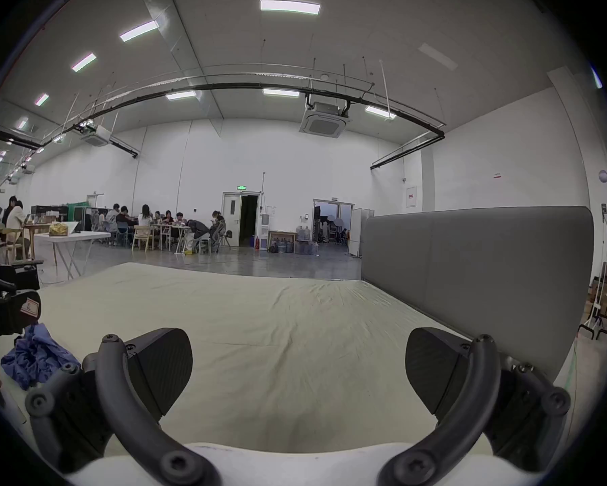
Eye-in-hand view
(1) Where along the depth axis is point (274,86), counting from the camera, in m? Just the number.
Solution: 3.05
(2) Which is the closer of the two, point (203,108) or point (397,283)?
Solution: point (397,283)
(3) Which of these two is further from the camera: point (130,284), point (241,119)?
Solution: point (241,119)
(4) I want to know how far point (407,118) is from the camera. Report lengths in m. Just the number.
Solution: 3.56
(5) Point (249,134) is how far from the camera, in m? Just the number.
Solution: 6.93
